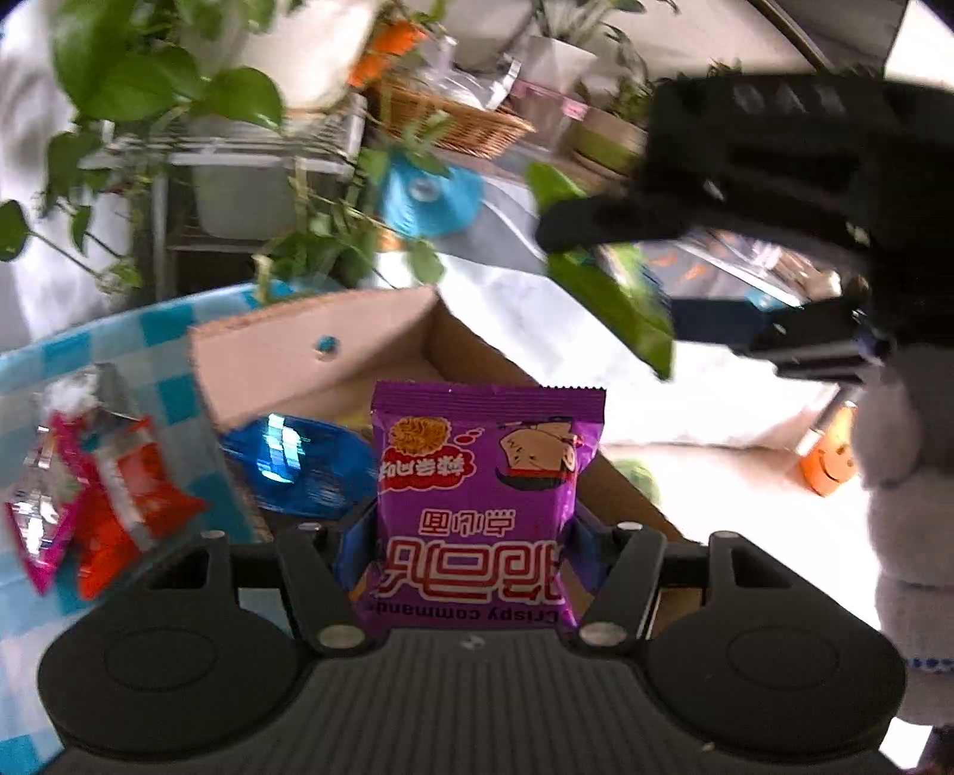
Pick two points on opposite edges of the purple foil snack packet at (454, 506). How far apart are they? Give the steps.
Actual size ≈ 5.4 cm
Edge pixels: (377, 501), (572, 515)
Apparent size = sqrt((572 - 377)^2 + (515 - 501)^2) = 196 px
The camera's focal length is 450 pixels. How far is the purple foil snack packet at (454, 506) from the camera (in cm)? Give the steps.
Depth = focal length * actual size / apparent size = 450 * 5.4 / 196 = 12.4 cm
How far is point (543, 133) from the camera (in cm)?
61.3
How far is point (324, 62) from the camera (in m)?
0.28
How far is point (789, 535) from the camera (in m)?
0.82
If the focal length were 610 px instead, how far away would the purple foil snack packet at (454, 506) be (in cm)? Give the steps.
Depth = focal length * actual size / apparent size = 610 * 5.4 / 196 = 16.8 cm
